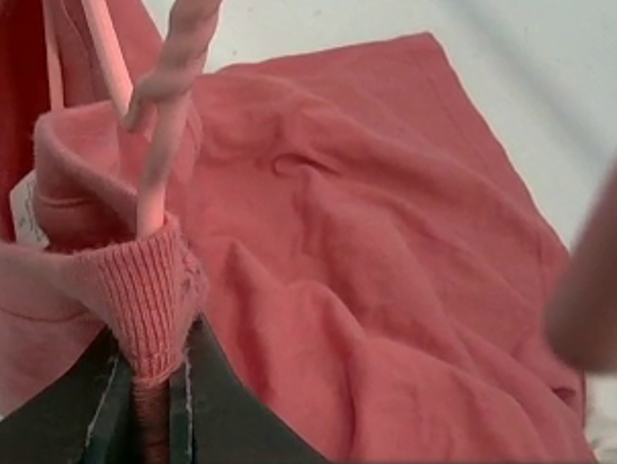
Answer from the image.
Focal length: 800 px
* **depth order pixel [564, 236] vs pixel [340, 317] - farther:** Pixel [564, 236]
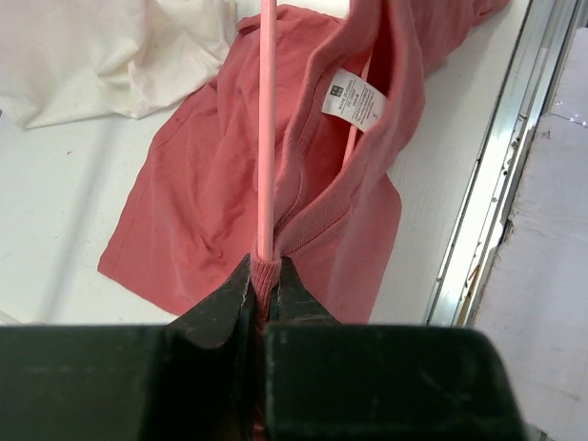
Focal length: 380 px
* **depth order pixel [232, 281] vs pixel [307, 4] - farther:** Pixel [307, 4]
